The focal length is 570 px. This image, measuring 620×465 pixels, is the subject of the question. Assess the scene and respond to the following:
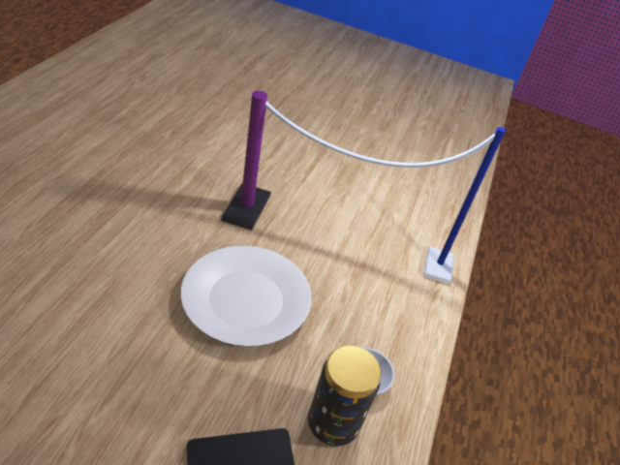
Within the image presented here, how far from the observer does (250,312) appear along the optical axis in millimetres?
986

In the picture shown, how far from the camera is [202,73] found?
1.541 meters

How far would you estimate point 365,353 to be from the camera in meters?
0.788

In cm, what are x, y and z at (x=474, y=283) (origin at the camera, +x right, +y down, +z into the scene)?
(65.5, 20.3, 227.0)

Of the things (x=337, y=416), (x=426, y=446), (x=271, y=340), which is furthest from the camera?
(x=271, y=340)

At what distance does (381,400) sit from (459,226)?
357mm

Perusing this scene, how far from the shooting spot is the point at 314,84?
1.596 metres

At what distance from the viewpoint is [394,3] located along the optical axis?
5.984 feet

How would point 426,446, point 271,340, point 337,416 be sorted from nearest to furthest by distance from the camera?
point 337,416, point 426,446, point 271,340

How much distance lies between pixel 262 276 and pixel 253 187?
18.8 centimetres

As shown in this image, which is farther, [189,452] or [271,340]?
[271,340]

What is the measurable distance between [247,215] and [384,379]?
42.5 centimetres

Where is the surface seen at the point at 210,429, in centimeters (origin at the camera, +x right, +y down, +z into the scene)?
(-14.2, 28.2, 82.8)

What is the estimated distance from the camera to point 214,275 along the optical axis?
1028 millimetres

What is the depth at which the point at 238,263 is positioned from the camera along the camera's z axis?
1.056 meters

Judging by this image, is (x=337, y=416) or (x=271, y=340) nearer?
(x=337, y=416)

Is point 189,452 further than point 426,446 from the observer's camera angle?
No

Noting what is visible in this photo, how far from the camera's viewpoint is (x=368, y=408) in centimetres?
78.4

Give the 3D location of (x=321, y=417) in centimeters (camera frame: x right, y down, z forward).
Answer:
(1.6, 25.8, 80.2)

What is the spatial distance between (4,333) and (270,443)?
439 mm

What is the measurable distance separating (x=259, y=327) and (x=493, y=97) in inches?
45.11

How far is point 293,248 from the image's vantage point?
1.119 metres

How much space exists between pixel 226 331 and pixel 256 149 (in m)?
0.341
